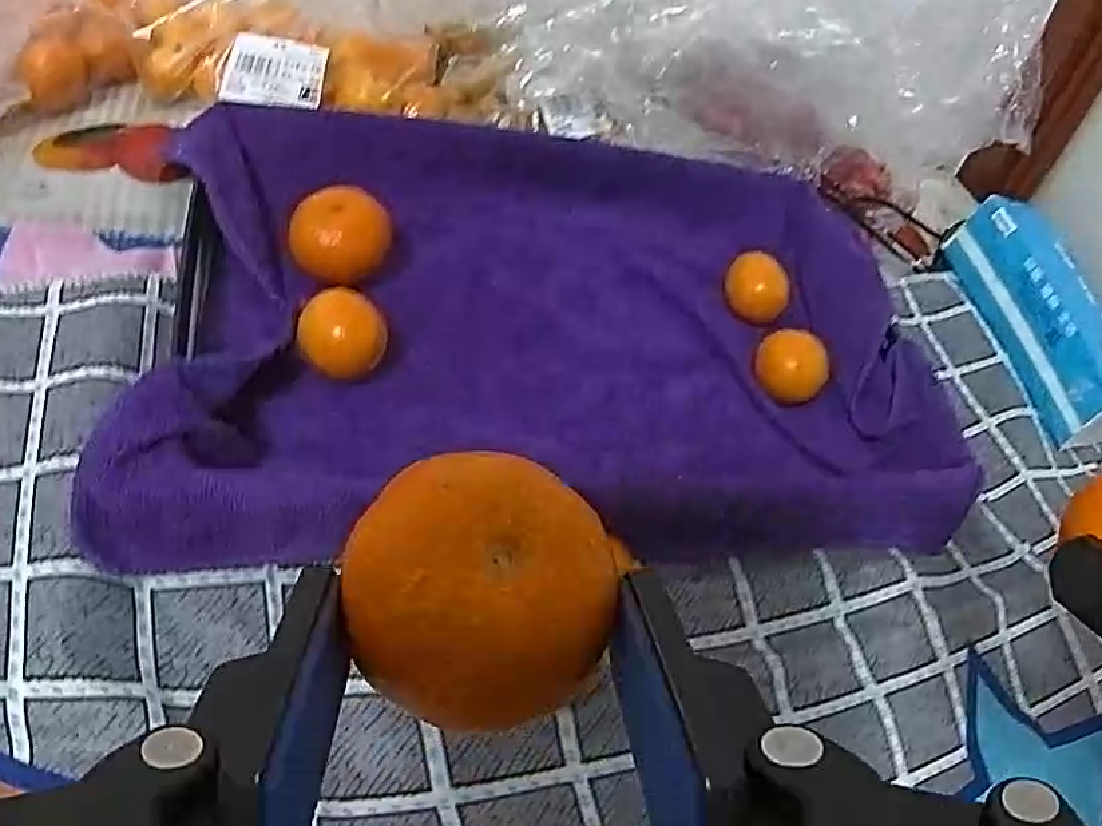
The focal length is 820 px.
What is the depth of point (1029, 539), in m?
0.337
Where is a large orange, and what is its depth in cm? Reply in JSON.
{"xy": [480, 579], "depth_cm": 10.4}
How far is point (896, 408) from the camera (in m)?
0.343
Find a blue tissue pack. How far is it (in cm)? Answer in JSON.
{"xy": [1075, 362], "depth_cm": 38.0}
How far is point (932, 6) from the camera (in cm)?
34.0
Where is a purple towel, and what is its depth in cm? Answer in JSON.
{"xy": [547, 290], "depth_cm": 36.6}
